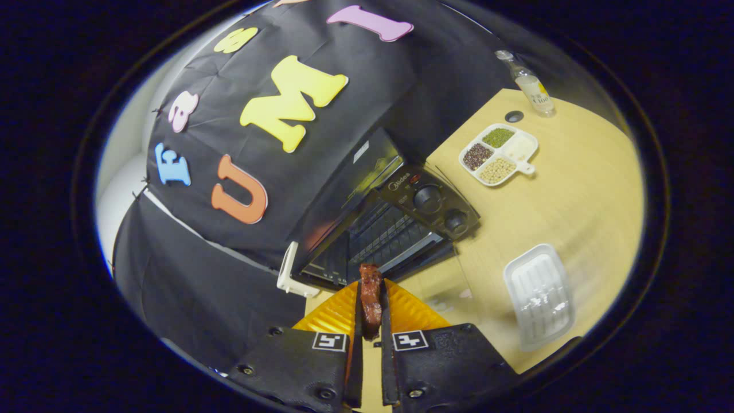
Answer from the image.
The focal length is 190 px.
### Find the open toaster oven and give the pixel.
[384, 229]

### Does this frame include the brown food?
yep

